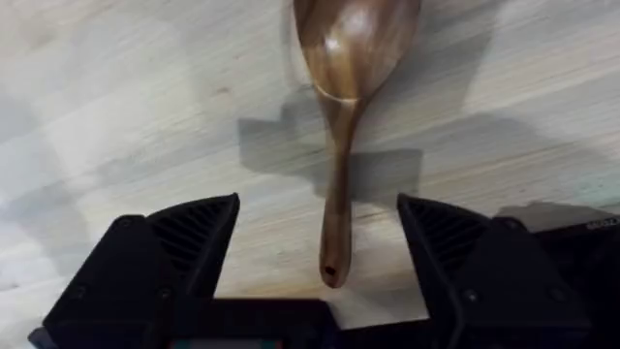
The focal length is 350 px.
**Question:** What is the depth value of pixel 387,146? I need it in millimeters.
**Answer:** 249

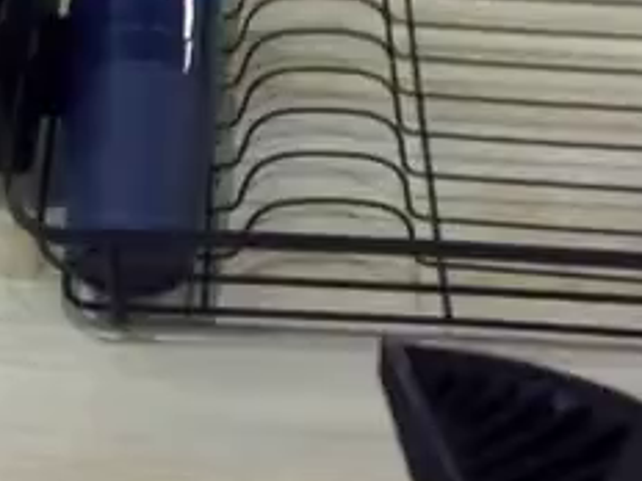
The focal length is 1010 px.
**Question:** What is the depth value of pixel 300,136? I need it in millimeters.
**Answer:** 543

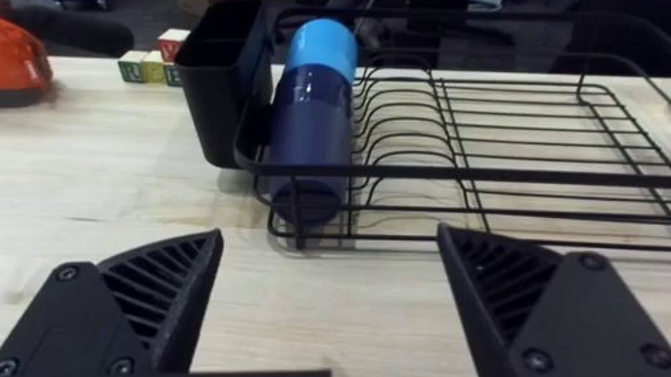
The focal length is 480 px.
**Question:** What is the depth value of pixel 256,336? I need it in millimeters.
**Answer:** 326

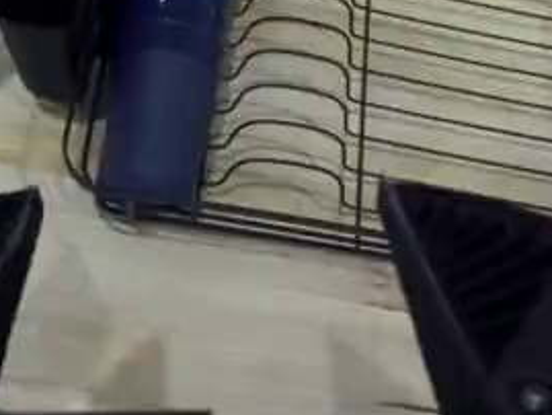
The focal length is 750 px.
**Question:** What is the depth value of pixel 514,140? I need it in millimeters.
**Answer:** 577

